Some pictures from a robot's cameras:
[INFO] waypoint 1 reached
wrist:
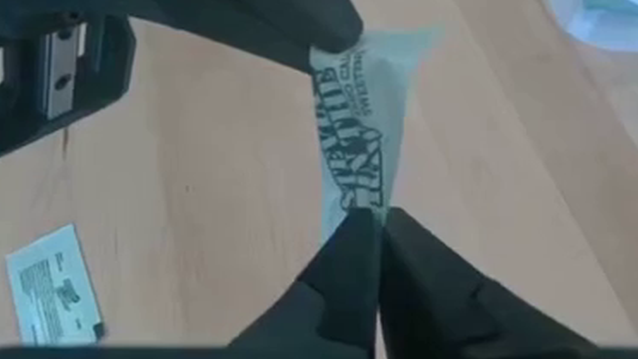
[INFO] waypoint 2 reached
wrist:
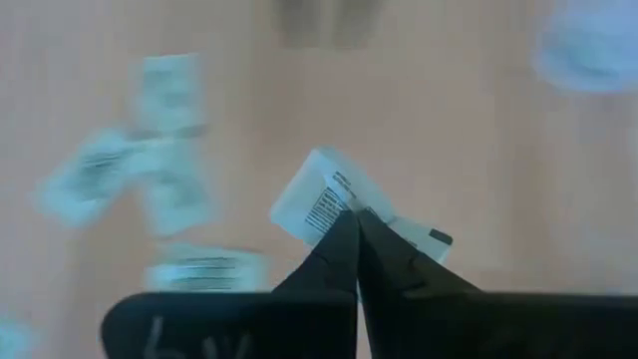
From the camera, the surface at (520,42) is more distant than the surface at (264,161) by 2.4 inches.
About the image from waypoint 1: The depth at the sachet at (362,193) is 4.2 inches.
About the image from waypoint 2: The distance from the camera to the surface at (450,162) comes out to 9.6 inches.
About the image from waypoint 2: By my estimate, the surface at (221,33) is 9.4 inches from the camera.
